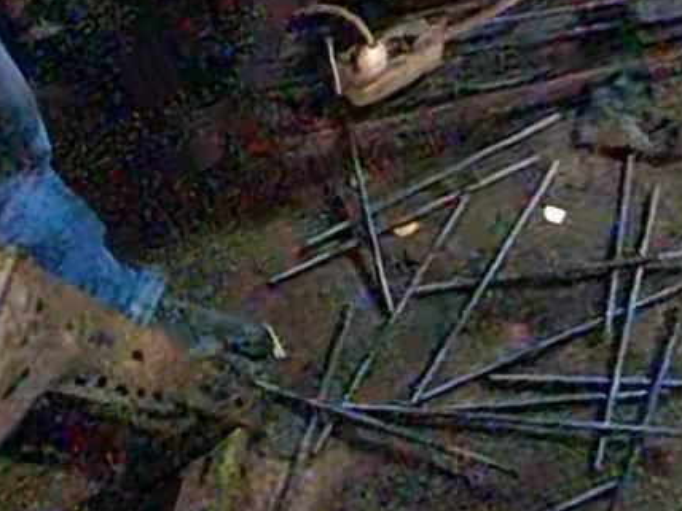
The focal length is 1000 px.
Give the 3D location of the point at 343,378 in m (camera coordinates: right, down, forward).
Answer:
(0.002, 0.118, 0.970)

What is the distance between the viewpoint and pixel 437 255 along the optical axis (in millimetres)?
1040

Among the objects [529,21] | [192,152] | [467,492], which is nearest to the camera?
[467,492]

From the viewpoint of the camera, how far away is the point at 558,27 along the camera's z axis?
111.5 cm

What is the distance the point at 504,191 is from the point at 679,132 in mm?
198

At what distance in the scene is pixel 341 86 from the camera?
41.54 inches

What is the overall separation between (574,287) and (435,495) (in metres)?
0.261

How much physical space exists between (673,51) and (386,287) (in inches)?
16.24

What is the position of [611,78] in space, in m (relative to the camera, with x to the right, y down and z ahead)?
(0.297, -0.195, 1.088)

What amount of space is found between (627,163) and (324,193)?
12.76 inches

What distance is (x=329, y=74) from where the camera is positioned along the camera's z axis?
1060 mm

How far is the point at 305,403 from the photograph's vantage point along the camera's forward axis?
3.127ft

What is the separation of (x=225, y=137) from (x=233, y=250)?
0.119 metres

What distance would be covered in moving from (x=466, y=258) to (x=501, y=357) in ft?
0.365

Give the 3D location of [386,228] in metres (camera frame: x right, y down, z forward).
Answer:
(0.048, -0.028, 1.045)

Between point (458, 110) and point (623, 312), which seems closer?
point (623, 312)

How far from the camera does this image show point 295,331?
0.990 meters

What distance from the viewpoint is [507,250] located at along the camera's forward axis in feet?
3.402

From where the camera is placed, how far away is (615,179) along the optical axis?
105.4cm

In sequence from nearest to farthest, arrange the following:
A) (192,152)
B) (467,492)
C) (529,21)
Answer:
1. (467,492)
2. (192,152)
3. (529,21)

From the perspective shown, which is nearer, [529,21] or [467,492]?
[467,492]

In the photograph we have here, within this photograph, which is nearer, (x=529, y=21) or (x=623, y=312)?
(x=623, y=312)

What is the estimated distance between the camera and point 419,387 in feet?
3.188
